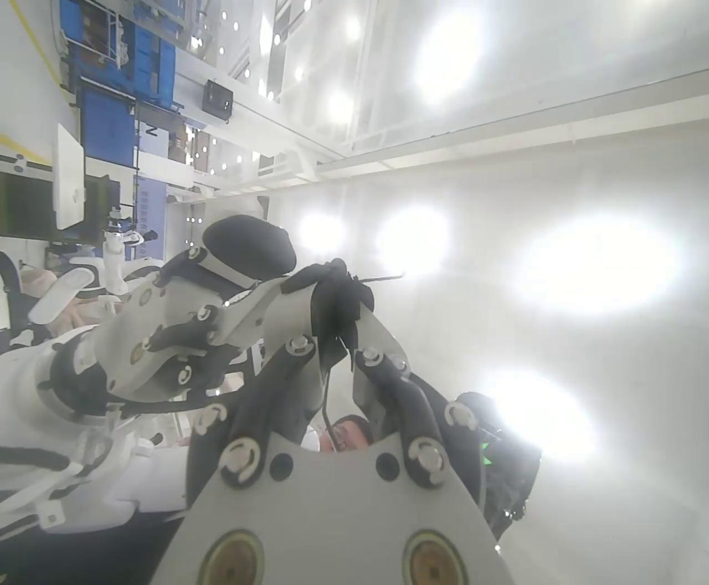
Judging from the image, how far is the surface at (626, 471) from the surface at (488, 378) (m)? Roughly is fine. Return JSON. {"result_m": 1.4}
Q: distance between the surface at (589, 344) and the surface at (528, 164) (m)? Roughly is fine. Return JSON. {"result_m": 2.4}
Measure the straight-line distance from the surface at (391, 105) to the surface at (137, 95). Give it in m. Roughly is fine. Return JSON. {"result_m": 4.5}
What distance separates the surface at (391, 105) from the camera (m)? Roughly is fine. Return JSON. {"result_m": 4.6}
